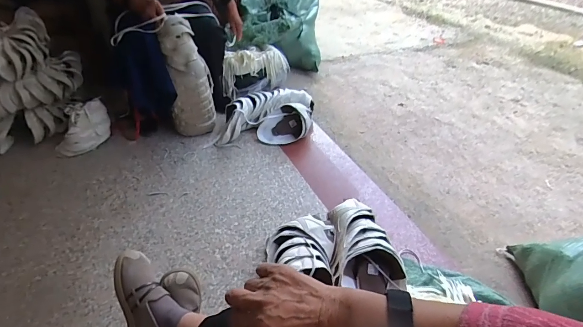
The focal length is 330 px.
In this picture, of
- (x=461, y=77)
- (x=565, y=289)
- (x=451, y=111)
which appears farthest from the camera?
(x=461, y=77)

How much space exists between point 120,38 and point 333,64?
141.0cm

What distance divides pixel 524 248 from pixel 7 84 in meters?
1.95

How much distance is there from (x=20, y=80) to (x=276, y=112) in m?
1.05

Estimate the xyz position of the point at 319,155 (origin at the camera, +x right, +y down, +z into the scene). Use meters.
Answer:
(0.120, -0.033, 1.419)

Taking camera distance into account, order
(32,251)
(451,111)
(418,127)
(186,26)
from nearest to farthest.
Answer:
(32,251)
(186,26)
(418,127)
(451,111)

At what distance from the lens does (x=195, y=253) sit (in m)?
1.00

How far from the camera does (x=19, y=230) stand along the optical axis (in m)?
1.05

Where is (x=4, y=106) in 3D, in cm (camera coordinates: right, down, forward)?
(-117.7, -23.4, 135.4)

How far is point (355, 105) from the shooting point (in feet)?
6.03

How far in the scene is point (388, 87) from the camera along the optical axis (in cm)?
212.7

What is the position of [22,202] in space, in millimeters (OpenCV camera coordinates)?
(-946, 138, 1160)

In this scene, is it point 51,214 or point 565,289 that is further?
point 51,214

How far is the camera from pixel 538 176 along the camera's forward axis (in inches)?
59.68

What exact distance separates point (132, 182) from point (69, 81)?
0.68 meters

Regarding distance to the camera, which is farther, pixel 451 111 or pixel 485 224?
pixel 451 111

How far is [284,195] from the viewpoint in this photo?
118.8 centimetres

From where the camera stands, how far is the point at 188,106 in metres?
1.37

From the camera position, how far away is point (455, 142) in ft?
5.36

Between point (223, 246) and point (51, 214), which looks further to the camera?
point (51, 214)

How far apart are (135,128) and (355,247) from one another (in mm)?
1103

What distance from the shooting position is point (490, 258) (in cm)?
104.6

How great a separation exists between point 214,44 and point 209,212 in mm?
742
